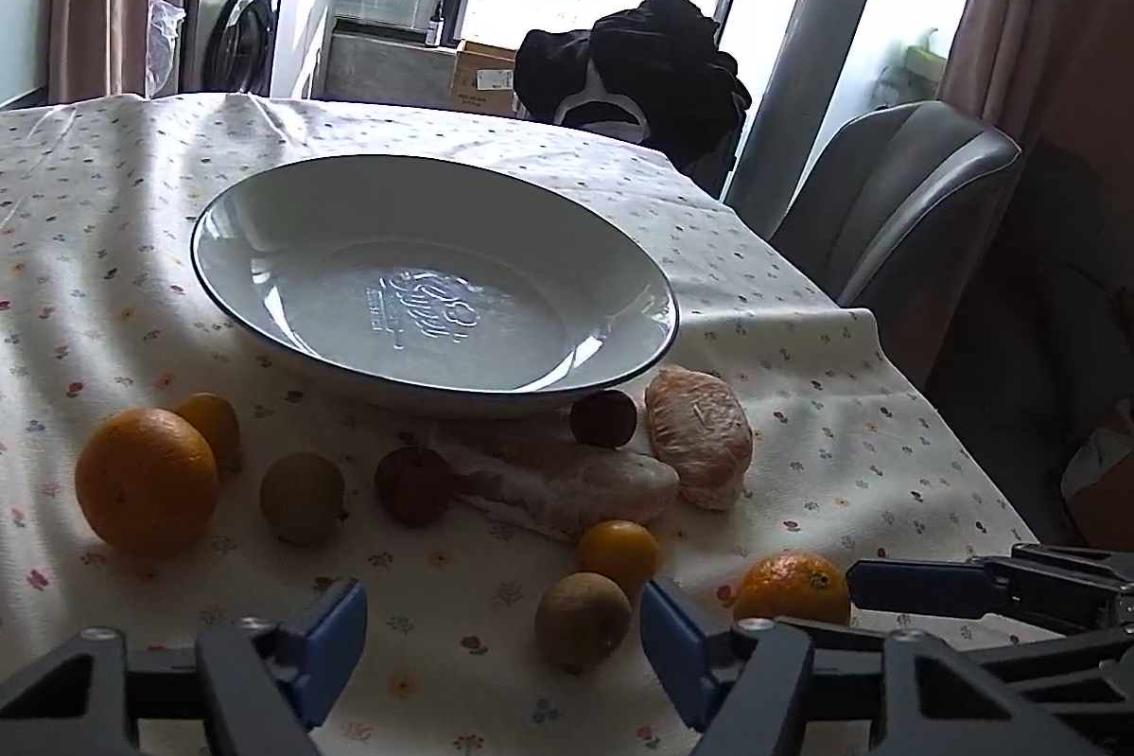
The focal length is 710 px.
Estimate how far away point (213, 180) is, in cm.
38.6
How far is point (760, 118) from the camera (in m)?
1.27
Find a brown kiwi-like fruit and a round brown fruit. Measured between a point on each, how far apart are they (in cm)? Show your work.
Brown kiwi-like fruit: at (585, 610), depth ~ 18.7 cm
Round brown fruit: at (411, 482), depth ~ 21.8 cm
Difference across the image ~ 6.1 cm
Depth difference = 21.8 - 18.7 = 3.1 cm
Total distance = sqrt(difference across the image**2 + depth difference**2) = sqrt(6.1**2 + 3.1**2) = 6.8 cm
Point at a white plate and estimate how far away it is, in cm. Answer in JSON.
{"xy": [407, 281], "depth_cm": 32.5}
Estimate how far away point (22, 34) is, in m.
0.82
